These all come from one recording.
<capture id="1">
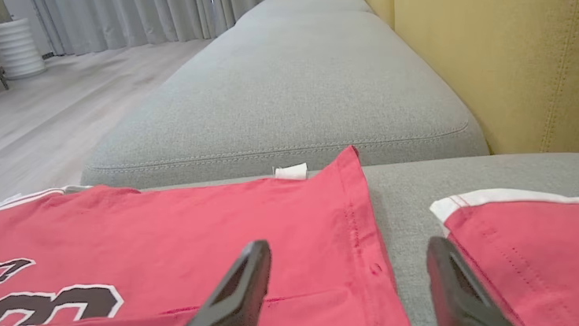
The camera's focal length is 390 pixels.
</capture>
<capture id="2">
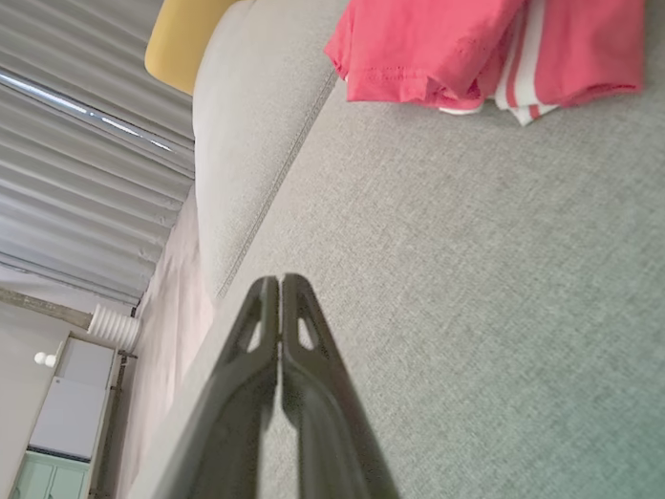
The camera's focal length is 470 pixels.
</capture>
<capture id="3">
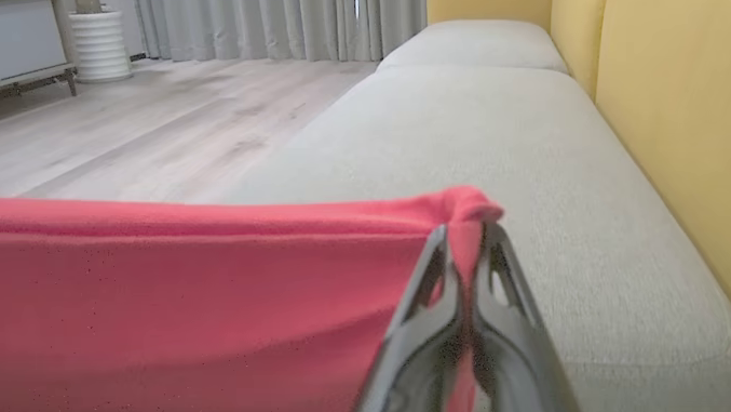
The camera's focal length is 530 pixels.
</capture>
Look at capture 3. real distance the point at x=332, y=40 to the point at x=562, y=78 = 2592 mm
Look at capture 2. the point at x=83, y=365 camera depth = 2762 mm
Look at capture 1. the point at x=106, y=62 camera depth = 3150 mm
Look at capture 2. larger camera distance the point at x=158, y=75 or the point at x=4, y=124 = the point at x=4, y=124
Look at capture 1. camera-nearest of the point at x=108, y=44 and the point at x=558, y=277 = the point at x=558, y=277
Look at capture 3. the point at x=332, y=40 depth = 3541 mm
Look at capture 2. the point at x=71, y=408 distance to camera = 2434 mm
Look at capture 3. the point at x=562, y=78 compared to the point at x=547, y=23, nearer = the point at x=562, y=78
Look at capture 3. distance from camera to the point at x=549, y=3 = 2256 mm
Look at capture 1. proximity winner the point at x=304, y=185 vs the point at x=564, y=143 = the point at x=304, y=185
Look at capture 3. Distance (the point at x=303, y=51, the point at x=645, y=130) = 3100 mm
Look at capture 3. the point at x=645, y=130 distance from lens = 780 mm
